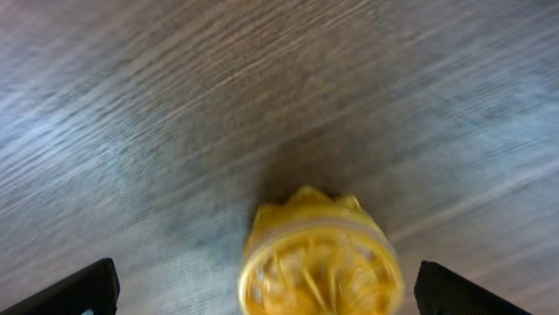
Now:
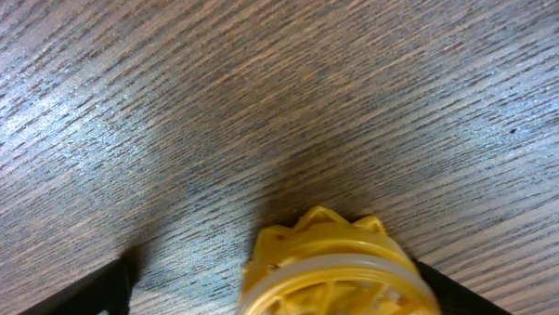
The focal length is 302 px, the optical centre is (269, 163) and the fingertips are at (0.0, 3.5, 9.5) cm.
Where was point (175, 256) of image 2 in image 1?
[183, 230]
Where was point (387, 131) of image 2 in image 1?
[358, 124]
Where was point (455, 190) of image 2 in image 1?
[416, 174]
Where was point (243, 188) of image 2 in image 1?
[242, 171]
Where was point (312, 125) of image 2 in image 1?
[297, 119]
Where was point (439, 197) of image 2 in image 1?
[403, 180]
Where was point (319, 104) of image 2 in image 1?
[303, 102]
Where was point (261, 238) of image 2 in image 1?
[258, 216]
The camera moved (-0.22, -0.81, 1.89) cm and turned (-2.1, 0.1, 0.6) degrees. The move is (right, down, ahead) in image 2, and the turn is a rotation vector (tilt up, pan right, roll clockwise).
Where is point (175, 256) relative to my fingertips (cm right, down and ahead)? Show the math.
Match in image 1: (183, 230)
Lens distortion: small
With the camera's turn undone = (183, 230) rotated by (2.1, -0.1, -0.6) degrees = (184, 219)
Parallax in y = 219 - 256 = -37 px
Pixels from centre = 219 - 163 = 56 px
Depth = (focal length · move down - pixels from centre · move ahead) / parallax = (302 · (-0.81) - 56 · 1.89) / (-37) = (-244.62 - 105.84) / (-37) = -350.46 / (-37) = 9.5 cm
Right of the camera = (x - centre x) · depth / focal length = (175 - 269) · 9.5 / 302 = -3.0 cm
Down from the camera = (y - centre y) · depth / focal length = (256 - 163) · 9.5 / 302 = 2.9 cm
Offset = (right, down, depth) - fingertips = (-3.0, 2.9, 9.5) - (0.0, 3.5, 9.5) = (-3.0, -0.6, 0.0) cm
Between the fingers? maybe
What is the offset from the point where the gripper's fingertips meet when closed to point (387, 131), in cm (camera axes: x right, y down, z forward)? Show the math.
Match in image 1: (358, 124)
Lens distortion: small
With the camera's turn undone = (358, 124) rotated by (2.1, -0.1, -0.6) degrees = (357, 112)
Parallax in x = 357 - 387 = -30 px
Pixels from centre = 357 - 269 = 88 px
Depth = (focal length · move right - pixels from centre · move ahead) / parallax = (302 · (-0.22) - 88 · 1.89) / (-30) = (-66.44 - 166.32) / (-30) = -232.76 / (-30) = 7.8 cm
Right of the camera = (x - centre x) · depth / focal length = (387 - 269) · 7.8 / 302 = 3.0 cm
Down from the camera = (y - centre y) · depth / focal length = (131 - 163) · 7.8 / 302 = -0.8 cm
Offset = (right, down, depth) - fingertips = (3.0, -0.8, 7.8) - (0.0, 3.5, 9.5) = (3.0, -4.3, -1.7) cm
Between the fingers? no
